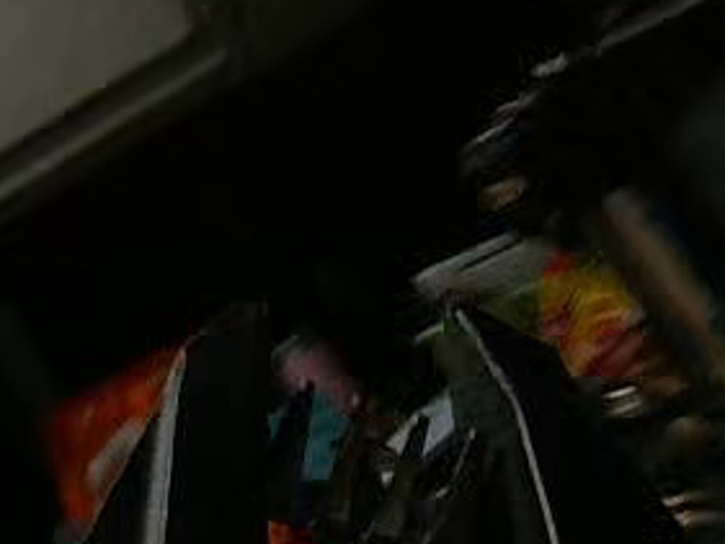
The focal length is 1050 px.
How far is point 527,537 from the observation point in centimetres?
8.0

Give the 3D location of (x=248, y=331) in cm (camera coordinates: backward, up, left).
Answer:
(-9.8, -0.5, 1.1)

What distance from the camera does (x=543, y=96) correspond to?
1.914 feet

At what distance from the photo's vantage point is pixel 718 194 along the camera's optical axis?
571mm

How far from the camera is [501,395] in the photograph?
9.2 centimetres

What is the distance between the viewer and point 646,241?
1.897ft

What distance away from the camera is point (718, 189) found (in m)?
0.571

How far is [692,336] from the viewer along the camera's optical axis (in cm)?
58.2

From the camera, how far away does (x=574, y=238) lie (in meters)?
0.587

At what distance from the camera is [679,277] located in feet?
1.896

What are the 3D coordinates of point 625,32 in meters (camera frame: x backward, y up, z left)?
(-0.594, 0.135, -0.146)
